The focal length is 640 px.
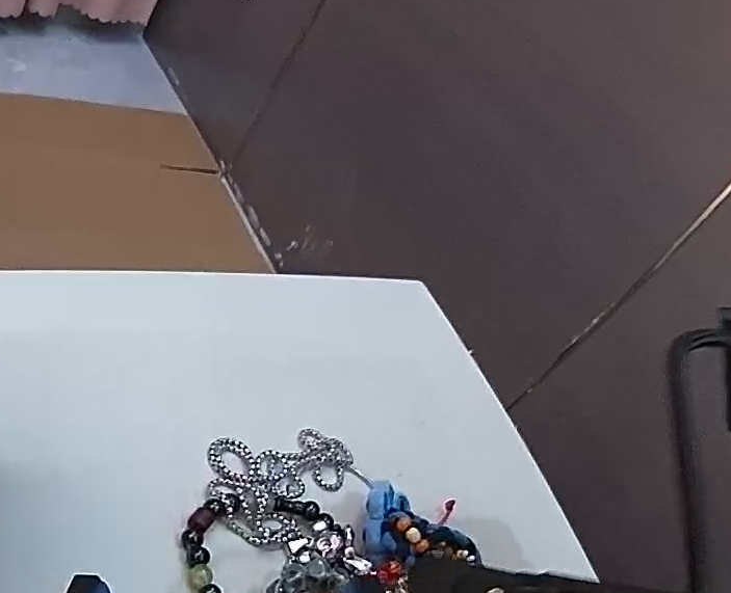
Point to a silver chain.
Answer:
(269, 474)

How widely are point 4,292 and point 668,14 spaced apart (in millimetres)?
719

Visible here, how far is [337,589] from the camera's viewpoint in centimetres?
21.9

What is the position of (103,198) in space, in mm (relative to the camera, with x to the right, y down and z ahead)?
(-436, -180, 1024)

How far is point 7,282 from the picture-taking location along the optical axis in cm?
24.0

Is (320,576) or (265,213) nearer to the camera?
(320,576)

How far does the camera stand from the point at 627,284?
0.667 metres

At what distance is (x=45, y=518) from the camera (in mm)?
180

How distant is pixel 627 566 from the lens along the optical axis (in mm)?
623

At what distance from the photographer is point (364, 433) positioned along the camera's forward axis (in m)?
0.295

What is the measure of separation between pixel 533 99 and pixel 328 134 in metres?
0.392

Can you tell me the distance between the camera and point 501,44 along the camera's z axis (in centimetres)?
80.0

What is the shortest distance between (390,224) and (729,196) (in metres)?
0.490

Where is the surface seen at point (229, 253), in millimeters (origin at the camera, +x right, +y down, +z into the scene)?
(-232, -76, 1091)

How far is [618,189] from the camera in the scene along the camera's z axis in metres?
0.681

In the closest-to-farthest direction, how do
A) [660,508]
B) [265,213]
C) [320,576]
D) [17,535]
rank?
[17,535]
[320,576]
[660,508]
[265,213]

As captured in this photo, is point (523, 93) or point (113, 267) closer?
point (523, 93)

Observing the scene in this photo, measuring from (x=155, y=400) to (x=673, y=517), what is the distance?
575 mm
